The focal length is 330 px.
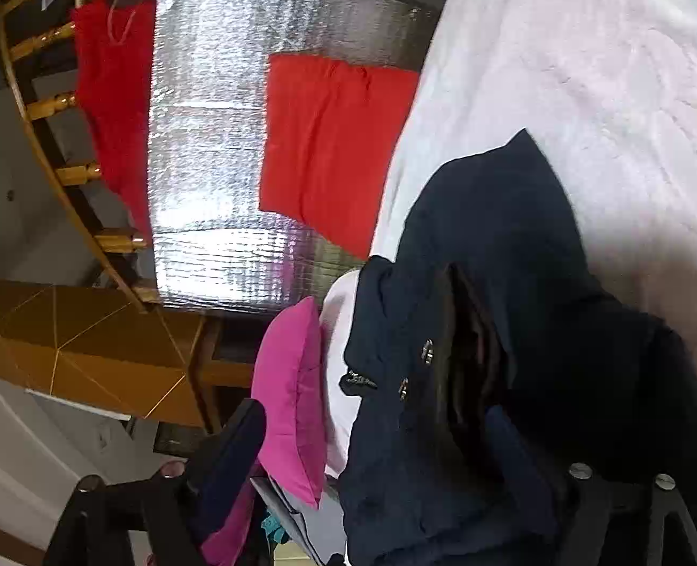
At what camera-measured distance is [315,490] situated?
1.737ft

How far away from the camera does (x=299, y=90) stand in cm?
57.0

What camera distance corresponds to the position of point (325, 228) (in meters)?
0.67

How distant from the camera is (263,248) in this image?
3.030 ft

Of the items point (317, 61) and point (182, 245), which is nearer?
point (317, 61)

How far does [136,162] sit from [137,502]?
932 millimetres

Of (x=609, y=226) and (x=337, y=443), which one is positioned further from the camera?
(x=337, y=443)

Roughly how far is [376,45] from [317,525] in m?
1.11

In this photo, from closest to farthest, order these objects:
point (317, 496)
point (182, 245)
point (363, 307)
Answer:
point (363, 307), point (317, 496), point (182, 245)

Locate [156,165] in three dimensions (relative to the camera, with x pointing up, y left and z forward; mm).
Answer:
(318, 509, 723)

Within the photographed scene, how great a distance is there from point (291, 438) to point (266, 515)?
45.2 cm

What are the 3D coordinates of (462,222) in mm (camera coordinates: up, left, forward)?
(41, -76, 209)

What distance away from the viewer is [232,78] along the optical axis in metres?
0.62

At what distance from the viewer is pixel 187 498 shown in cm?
6.4

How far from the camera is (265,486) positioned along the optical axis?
30.12 inches

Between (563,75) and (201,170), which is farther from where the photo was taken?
(201,170)

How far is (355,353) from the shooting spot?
0.35 m

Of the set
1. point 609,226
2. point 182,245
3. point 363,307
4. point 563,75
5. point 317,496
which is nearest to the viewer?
point 609,226

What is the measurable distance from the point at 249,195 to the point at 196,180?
15.1 centimetres

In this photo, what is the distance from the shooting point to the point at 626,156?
111 millimetres

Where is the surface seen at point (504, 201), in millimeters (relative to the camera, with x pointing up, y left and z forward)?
(50, -92, 176)

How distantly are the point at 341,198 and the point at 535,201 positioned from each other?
474 mm

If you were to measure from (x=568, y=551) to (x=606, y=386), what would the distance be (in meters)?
0.08
